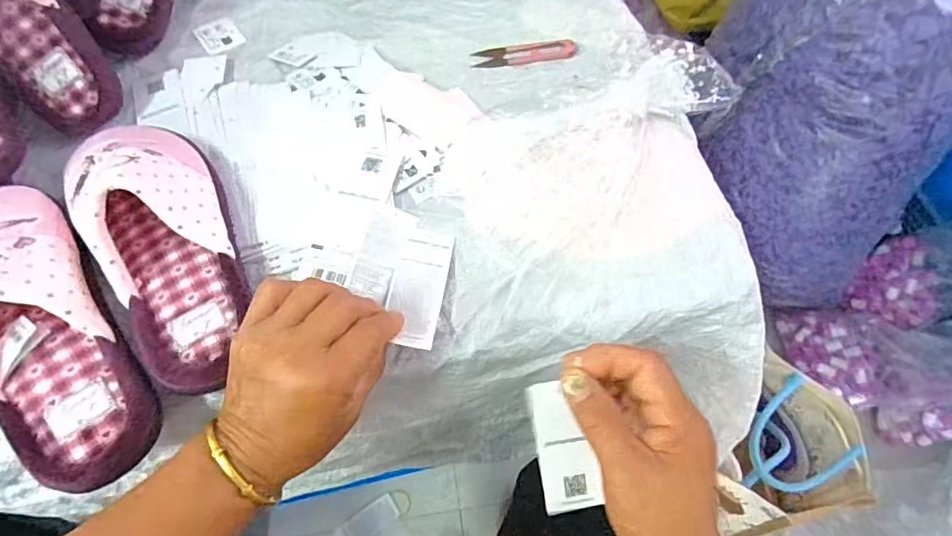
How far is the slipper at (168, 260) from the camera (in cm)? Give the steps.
Edges: (96, 133), (223, 387)
True size across the view ≈ 20.0 cm
Apparent size = √((223 − 96)² + (387 − 133)²) = 284 px
Focal length ≈ 520 px
Depth = focal length × true size ÷ apparent size = 520 × 20.0 ÷ 284 = 36.6 cm
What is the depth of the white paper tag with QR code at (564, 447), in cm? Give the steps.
Edges: (553, 381), (577, 510)
True size across the view ≈ 9.0 cm
Apparent size = √((577 − 553)² + (510 − 381)²) = 131 px
Depth = focal length × true size ÷ apparent size = 520 × 9.0 ÷ 131 = 35.7 cm
